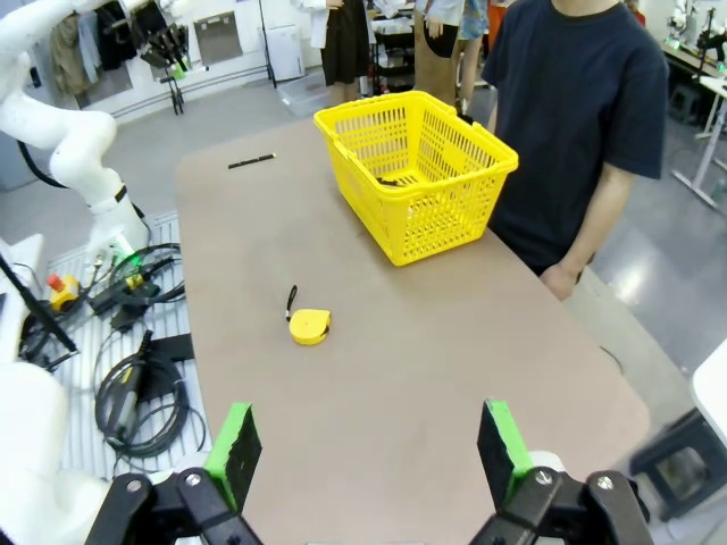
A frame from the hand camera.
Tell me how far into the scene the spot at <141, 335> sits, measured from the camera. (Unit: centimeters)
~84.3cm
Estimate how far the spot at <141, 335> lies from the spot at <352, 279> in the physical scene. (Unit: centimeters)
~51.7cm
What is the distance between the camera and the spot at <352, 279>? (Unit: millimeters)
~724mm
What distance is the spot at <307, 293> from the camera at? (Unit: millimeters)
~708mm
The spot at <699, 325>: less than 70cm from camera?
no
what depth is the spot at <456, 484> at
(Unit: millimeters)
~472mm
